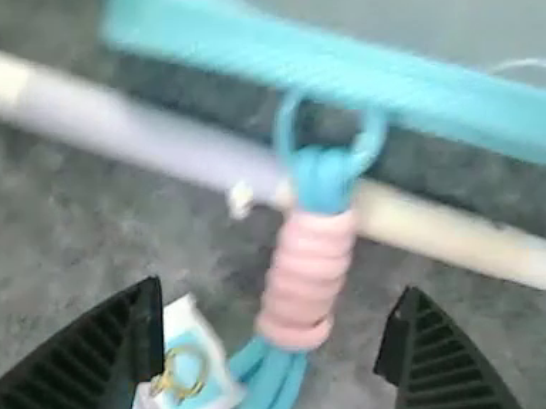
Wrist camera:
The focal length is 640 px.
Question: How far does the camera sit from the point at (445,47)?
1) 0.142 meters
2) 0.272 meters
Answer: 1) 0.142 meters

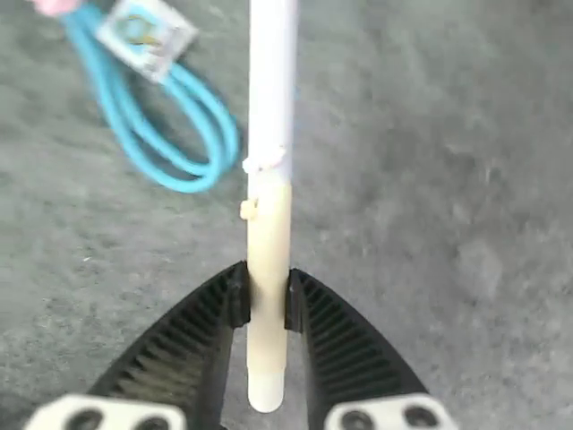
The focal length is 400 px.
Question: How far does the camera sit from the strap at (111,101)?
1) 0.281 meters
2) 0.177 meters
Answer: 2) 0.177 meters

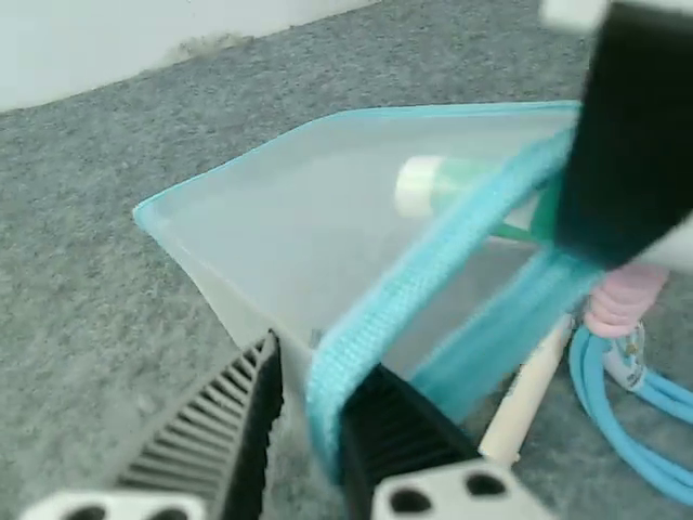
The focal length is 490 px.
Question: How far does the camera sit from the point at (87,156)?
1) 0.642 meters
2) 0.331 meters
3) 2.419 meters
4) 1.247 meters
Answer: 2) 0.331 meters

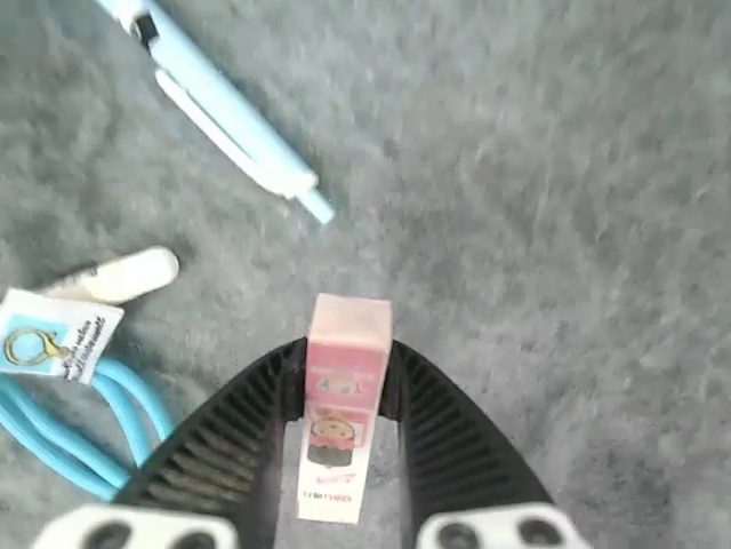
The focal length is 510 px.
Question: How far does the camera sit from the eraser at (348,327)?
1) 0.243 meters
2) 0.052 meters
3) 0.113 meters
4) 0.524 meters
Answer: 3) 0.113 meters

